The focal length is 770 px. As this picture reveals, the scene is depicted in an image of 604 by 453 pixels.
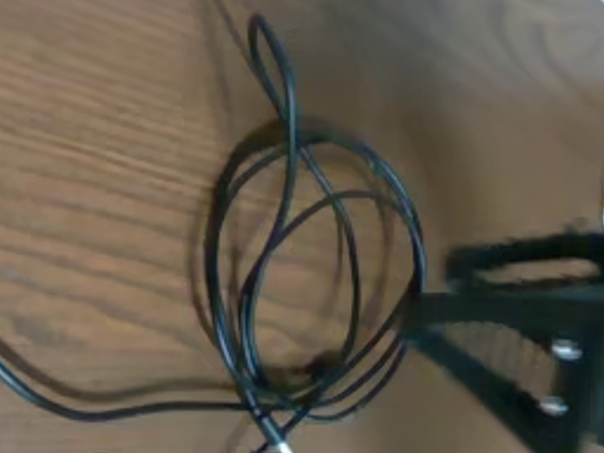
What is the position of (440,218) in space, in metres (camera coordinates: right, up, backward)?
(0.097, 0.006, -0.575)

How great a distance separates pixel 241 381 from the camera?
41.8 centimetres

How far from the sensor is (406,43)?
0.54m

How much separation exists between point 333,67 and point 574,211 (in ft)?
1.20

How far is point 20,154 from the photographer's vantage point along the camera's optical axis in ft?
1.04

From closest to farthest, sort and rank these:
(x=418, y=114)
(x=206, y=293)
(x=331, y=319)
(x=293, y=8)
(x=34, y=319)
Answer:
(x=34, y=319) < (x=206, y=293) < (x=293, y=8) < (x=331, y=319) < (x=418, y=114)

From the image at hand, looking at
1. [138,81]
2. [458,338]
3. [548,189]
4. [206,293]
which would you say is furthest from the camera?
[548,189]

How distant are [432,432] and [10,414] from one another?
13.51 inches

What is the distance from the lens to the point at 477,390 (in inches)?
11.28

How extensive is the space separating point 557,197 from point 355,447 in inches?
13.33

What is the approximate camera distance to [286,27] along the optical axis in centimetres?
44.8

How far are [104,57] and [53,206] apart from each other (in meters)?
0.07

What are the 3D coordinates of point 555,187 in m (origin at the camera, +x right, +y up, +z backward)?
(0.221, 0.035, -0.720)

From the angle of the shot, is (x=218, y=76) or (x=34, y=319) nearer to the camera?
(x=34, y=319)

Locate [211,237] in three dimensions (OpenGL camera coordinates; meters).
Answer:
(-0.049, -0.006, -0.403)

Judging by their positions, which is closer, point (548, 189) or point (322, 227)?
point (322, 227)

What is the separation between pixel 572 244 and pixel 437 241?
0.813ft

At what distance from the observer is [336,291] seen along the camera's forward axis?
1.592 feet

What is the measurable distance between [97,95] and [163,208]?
6.6 cm

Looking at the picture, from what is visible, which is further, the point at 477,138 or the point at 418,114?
the point at 477,138

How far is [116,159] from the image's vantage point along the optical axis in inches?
14.07

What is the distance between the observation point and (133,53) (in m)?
0.36

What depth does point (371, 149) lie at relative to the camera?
510mm
